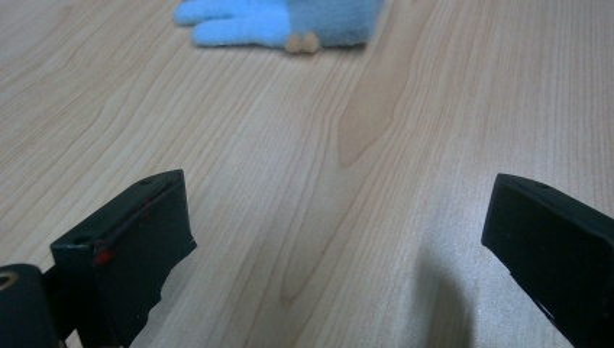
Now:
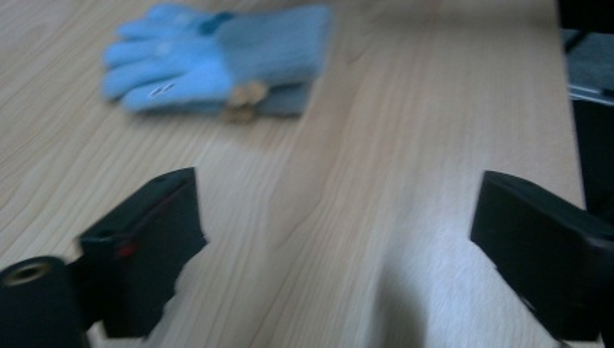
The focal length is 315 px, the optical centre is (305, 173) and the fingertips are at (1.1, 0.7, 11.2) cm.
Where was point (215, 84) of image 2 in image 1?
[274, 30]
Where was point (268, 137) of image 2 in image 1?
[333, 70]
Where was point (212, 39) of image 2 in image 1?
out of view
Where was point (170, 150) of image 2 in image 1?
[238, 79]
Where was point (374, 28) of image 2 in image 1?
out of view
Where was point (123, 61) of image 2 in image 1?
[194, 0]
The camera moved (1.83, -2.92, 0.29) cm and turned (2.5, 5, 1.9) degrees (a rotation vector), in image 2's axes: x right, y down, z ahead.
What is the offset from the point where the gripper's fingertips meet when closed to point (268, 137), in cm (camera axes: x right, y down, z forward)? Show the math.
In image 1: (333, 70)
Lens distortion: small
Corrected for the turn = (333, 70) rotated by (-2.5, -5, -1.9) degrees = (302, 85)
Parallax in y = 85 − 137 = -52 px
Pixels from centre = 85 − 173 = -88 px
Depth = (focal length × move down − pixels from centre × move ahead) / parallax = (315 × (-2.92) − (-88) × 0.29) / (-52) = (-919.8 − (-25.52)) / (-52) = -894.28 / (-52) = 17.2 cm
Right of the camera = (x − centre x) × depth / focal length = (268 − 305) × 17.2 / 315 = -2.0 cm
Down from the camera = (y − centre y) × depth / focal length = (137 − 173) × 17.2 / 315 = -2.0 cm
From the fingertips = (right, down, depth) − fingertips = (-2.0, -2.0, 17.2) − (1.1, 0.7, 11.2) = (-3.1, -2.7, 6.0) cm
If I closed now, would that point be between the fingertips? no
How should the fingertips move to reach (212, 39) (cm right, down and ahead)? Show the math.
In image 1: out of view, so can't triangulate
Estimated depth ≈ 18.2 cm
Right of the camera = (x − centre x) × depth / focal length = (212 − 305) × 18.2 / 315 = -5.4 cm
Down from the camera = (y − centre y) × depth / focal length = (39 − 173) × 18.2 / 315 = -7.7 cm
From the fingertips = (right, down, depth) − fingertips = (-5.4, -7.7, 18.2) − (1.1, 0.7, 11.2) = (-6.5, -8.4, 7.0) cm
If I closed now, would that point be between the fingertips? no
